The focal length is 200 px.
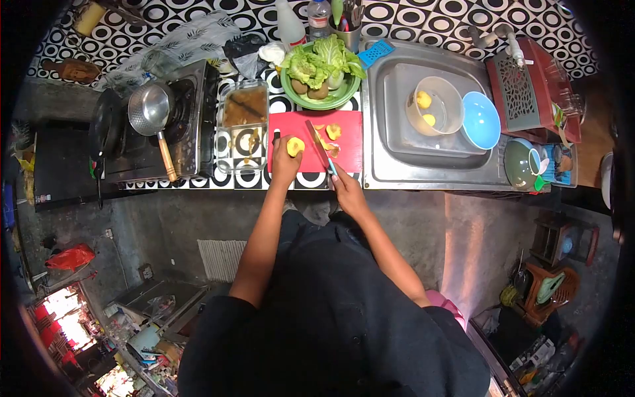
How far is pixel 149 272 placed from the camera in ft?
5.118

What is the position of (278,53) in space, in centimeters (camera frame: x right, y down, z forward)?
(-12.0, -44.1, 53.2)

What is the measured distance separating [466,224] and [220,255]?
2.100 meters

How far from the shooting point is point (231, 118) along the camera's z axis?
597 millimetres

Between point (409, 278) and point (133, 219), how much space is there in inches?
104.94

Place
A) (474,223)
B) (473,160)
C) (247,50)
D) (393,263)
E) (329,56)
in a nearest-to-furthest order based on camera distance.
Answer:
(393,263), (329,56), (247,50), (473,160), (474,223)

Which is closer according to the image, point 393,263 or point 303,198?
point 393,263

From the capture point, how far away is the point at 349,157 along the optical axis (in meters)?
0.576

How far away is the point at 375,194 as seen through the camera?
4.632 feet

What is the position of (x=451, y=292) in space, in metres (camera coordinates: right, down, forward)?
(1.281, 0.952, 1.445)

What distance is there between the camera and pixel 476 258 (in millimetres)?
1414

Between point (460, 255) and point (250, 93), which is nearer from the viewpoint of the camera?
point (250, 93)

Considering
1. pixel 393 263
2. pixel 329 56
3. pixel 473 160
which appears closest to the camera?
pixel 393 263

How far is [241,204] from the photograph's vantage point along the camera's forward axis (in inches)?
58.55

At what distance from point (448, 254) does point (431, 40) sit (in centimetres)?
158.9

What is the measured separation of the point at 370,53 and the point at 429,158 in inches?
15.36

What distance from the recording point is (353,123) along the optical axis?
565mm

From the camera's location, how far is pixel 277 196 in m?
0.481

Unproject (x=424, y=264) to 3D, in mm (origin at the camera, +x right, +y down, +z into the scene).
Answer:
(879, 583, 1411)

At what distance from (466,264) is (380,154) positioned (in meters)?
1.692

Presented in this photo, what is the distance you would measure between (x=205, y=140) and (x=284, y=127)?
276 mm

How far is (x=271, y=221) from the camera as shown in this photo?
0.448 m

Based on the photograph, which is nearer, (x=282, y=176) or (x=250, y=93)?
(x=282, y=176)
